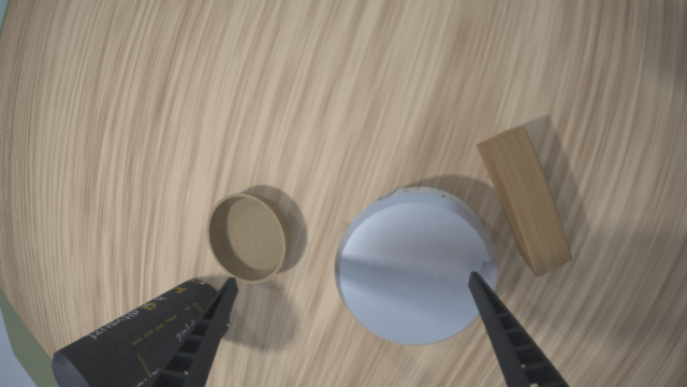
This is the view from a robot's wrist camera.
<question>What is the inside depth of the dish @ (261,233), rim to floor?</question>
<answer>approx. 0.6 inches</answer>
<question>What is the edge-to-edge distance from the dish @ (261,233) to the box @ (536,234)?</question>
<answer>approx. 4.7 inches</answer>
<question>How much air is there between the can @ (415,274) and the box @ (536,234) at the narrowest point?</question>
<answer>approx. 0.6 inches</answer>
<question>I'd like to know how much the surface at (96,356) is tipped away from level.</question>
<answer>approx. 90 deg</answer>
